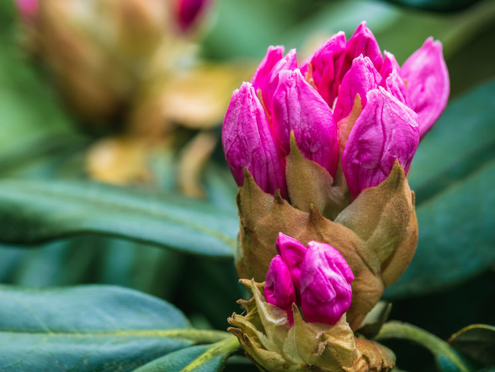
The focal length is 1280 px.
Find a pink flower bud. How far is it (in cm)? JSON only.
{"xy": [303, 120], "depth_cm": 18.0}
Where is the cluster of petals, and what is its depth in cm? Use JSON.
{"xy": [334, 111], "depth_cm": 18.6}
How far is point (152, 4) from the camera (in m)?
0.324
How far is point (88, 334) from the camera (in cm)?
19.2
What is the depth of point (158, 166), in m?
0.318
